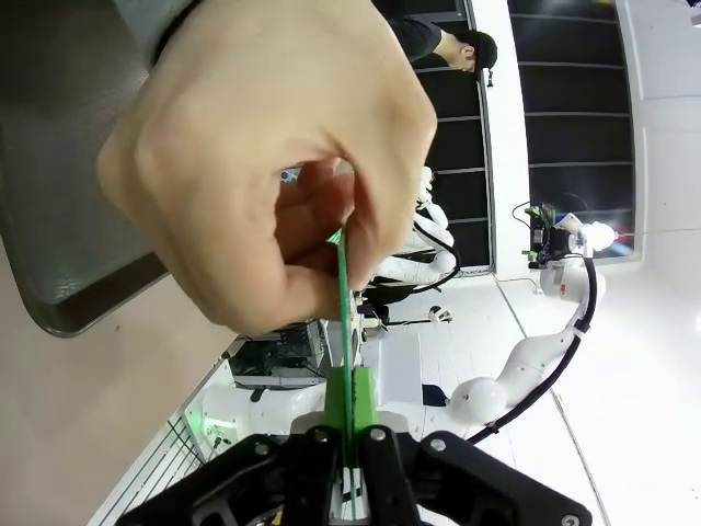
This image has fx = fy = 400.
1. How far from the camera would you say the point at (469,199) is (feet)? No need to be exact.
20 feet
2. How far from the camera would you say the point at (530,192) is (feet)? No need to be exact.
19 feet
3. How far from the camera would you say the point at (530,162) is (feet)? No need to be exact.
19 feet
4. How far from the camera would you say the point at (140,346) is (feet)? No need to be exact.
2 feet
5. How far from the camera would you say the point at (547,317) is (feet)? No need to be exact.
16 feet
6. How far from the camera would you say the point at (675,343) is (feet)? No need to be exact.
11 feet
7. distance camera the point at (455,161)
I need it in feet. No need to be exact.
19 feet
